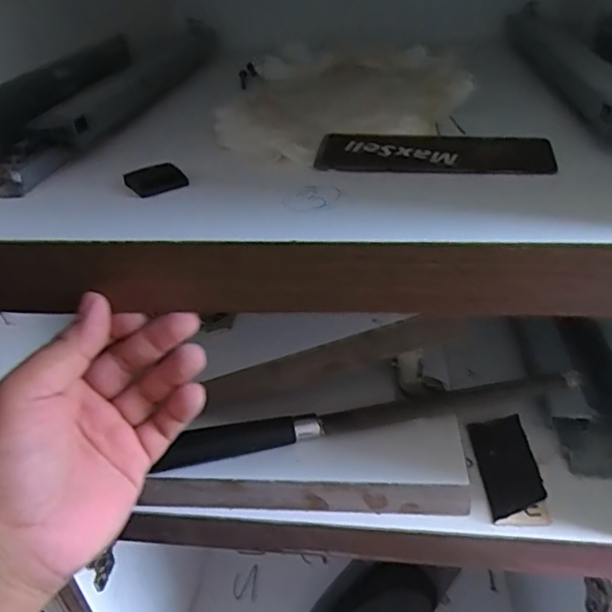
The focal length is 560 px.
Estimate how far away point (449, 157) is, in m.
0.316
